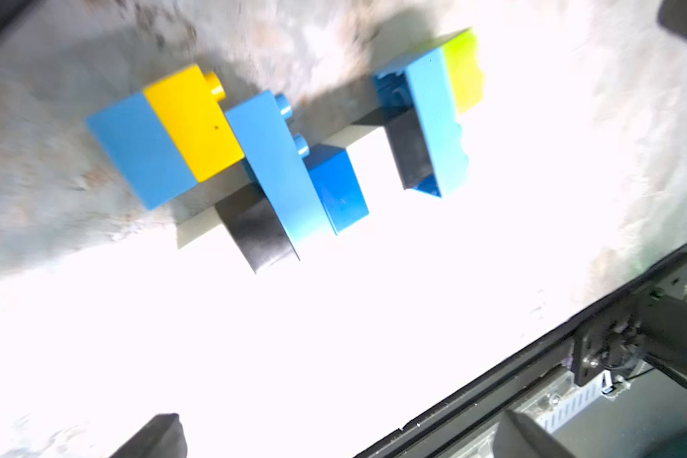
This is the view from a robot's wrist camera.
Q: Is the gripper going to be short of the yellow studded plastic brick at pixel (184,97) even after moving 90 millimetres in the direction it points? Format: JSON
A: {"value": false}
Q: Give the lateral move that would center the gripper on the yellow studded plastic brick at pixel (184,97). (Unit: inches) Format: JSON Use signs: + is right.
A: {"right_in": -2.1}
